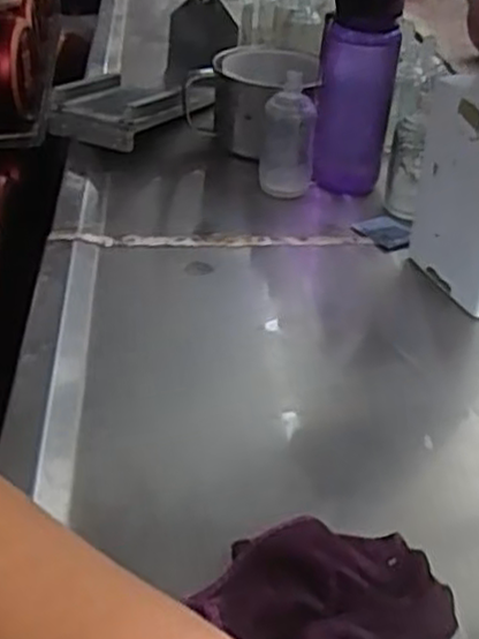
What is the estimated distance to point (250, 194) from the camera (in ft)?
2.637

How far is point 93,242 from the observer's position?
2.296ft

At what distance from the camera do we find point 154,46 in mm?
1188

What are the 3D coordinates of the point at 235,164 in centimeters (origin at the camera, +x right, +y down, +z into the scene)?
(-0.5, -16.7, 85.1)

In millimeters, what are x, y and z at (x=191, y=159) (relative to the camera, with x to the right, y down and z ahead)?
(-52, -172, 857)

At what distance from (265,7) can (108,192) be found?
516 mm

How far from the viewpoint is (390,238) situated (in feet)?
2.469

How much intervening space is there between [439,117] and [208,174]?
0.292m

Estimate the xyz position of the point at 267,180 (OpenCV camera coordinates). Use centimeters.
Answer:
(2.8, -14.2, 80.7)

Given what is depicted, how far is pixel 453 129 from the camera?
61.2 cm

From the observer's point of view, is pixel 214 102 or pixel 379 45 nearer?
pixel 379 45

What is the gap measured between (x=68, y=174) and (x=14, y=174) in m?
0.257

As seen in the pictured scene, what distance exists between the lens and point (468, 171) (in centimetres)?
61.2

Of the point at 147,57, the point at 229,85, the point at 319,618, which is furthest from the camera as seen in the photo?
the point at 147,57

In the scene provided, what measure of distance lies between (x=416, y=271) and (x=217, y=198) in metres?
0.221

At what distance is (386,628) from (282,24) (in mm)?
838

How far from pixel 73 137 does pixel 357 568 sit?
58.9cm

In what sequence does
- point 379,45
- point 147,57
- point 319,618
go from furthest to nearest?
point 147,57 → point 379,45 → point 319,618

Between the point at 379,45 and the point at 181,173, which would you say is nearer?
the point at 379,45

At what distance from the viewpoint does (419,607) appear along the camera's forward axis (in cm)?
39.1

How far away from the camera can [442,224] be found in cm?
65.8

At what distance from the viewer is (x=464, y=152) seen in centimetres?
60.6

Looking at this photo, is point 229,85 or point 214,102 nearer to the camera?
point 229,85
